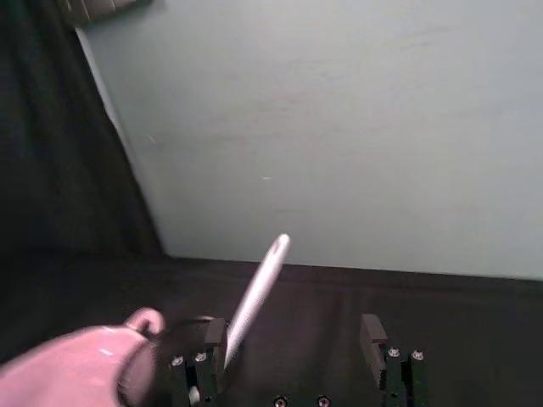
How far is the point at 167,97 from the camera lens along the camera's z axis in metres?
0.833

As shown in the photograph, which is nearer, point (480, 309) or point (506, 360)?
point (506, 360)

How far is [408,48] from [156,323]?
1.951 feet

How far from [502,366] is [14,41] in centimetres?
107.6

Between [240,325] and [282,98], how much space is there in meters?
0.575

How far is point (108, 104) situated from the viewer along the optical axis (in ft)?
2.979

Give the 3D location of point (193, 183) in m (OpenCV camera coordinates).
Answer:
(-0.211, -0.056, 0.916)

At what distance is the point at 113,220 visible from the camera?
97.0cm

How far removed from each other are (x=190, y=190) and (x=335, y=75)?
49.4cm

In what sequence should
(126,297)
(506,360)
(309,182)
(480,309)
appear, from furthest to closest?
1. (309,182)
2. (126,297)
3. (480,309)
4. (506,360)

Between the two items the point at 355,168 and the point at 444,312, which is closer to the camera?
the point at 444,312

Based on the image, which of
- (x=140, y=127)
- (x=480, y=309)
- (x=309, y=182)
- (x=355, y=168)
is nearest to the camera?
(x=480, y=309)

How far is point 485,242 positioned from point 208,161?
658 mm

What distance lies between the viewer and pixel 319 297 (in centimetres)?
42.0

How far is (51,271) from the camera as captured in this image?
26.08 inches

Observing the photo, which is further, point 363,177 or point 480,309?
point 363,177

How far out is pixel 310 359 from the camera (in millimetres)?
347

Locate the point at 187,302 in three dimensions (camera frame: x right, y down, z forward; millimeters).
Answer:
(-118, 138, 469)

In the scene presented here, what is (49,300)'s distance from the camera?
1.828ft

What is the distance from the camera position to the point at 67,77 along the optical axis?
33.03 inches

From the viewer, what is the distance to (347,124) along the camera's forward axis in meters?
0.687

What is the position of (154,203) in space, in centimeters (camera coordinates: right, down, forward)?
(-35.0, -0.3, 100.8)

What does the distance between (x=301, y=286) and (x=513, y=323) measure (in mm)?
230
